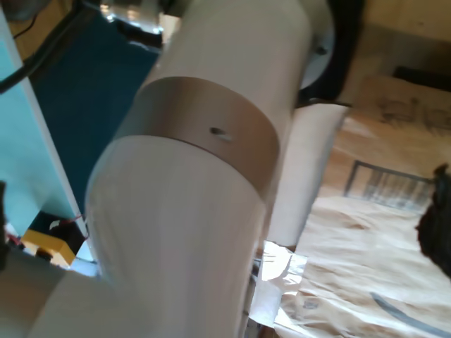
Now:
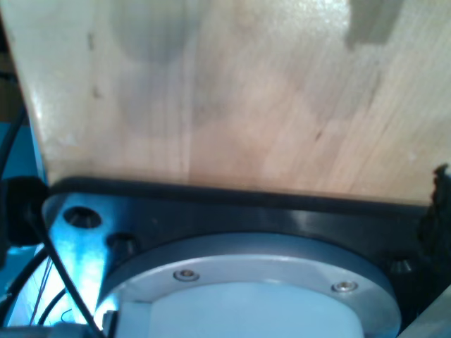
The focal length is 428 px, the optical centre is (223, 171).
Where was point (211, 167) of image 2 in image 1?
out of view
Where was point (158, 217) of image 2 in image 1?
out of view
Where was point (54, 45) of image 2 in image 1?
out of view
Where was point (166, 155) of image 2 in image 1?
out of view
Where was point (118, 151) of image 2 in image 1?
out of view
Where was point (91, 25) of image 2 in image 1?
out of view
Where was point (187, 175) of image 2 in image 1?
out of view
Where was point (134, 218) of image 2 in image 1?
out of view
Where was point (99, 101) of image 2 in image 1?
out of view
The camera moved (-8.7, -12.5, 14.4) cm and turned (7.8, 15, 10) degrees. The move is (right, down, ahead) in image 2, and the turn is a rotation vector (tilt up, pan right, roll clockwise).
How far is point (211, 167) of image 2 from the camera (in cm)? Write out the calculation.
Same point in image 1: out of view, so can't triangulate
Estimated depth ≈ 13.0 cm
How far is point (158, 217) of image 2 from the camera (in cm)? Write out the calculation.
Same point in image 1: out of view, so can't triangulate
Estimated depth ≈ 14.1 cm
